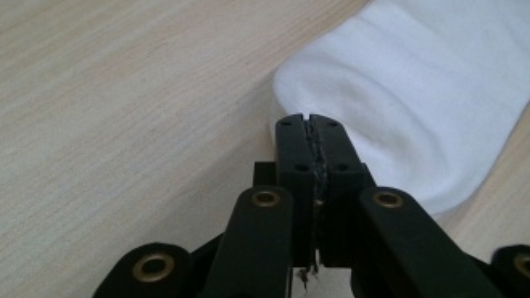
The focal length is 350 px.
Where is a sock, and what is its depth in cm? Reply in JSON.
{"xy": [426, 71], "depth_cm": 15.1}
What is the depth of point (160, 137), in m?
0.125
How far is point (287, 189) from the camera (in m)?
0.079
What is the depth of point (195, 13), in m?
0.151
